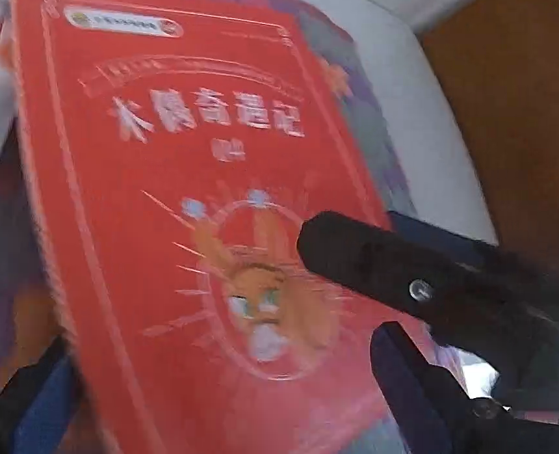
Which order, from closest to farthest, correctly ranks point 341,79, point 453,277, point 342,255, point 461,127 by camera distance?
1. point 453,277
2. point 342,255
3. point 341,79
4. point 461,127

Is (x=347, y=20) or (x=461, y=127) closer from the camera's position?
(x=347, y=20)

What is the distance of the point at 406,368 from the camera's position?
0.290ft

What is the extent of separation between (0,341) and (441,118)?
38.6cm

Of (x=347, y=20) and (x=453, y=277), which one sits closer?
(x=453, y=277)

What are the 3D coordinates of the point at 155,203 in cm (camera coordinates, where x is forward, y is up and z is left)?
(12.1, 0.7, 3.9)

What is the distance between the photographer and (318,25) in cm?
25.4

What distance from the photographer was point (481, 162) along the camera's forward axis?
370 millimetres

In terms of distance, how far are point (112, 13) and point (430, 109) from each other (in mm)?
299

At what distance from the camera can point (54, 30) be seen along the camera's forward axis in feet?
0.382

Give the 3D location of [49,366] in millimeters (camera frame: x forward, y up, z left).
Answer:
(80, -34, 55)

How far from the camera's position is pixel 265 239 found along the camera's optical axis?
5.72 inches

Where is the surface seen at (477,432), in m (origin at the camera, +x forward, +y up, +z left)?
(0.066, -0.041, -0.041)

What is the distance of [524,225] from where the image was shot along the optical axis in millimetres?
338

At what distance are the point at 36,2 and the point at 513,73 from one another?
0.406 metres

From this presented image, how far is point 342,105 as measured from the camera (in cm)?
23.2

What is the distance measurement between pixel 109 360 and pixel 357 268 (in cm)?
7.2

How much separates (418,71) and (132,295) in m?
0.363

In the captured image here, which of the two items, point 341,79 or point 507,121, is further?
point 507,121

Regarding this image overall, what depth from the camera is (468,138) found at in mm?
378

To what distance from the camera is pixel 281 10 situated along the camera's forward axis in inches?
9.29

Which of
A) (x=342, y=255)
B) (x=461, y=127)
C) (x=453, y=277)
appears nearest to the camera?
(x=453, y=277)

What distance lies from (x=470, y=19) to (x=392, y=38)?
0.350 feet
